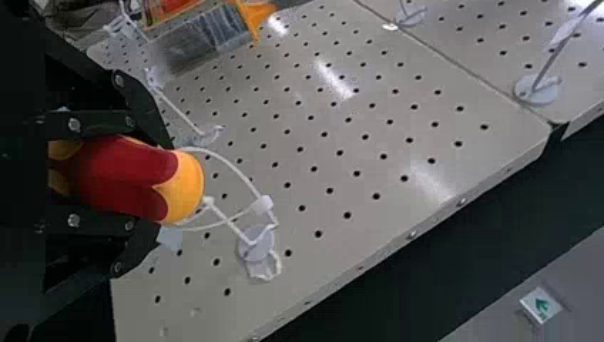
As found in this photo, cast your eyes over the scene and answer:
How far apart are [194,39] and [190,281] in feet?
0.718

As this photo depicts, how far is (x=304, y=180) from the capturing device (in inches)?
11.37

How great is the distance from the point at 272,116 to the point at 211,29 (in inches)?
4.12

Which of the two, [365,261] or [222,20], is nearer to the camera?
[365,261]

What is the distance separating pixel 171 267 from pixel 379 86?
0.885ft

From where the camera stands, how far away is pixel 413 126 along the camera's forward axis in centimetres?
29.0

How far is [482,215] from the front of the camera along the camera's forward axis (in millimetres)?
268

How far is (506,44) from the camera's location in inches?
12.37

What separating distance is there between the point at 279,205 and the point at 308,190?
29 millimetres

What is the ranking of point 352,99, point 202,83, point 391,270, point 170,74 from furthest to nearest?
point 202,83 > point 352,99 > point 170,74 > point 391,270

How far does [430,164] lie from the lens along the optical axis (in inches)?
10.43

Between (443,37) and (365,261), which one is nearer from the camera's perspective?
(365,261)

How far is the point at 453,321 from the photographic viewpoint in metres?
0.236

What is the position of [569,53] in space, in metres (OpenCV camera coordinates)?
(0.247, -0.109, 0.289)

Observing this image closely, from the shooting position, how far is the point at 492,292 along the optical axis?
0.785ft

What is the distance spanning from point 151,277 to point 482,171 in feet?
0.979

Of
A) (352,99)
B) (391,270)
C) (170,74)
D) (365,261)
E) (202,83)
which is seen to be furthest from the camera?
(202,83)

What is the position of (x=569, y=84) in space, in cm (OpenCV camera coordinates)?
(23.2, -7.5, 27.2)

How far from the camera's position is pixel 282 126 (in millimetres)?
332

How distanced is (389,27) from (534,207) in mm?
253

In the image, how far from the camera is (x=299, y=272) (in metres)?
0.243

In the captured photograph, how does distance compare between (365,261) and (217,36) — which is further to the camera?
(217,36)

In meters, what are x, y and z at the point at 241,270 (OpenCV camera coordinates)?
(-0.054, 0.084, 0.257)
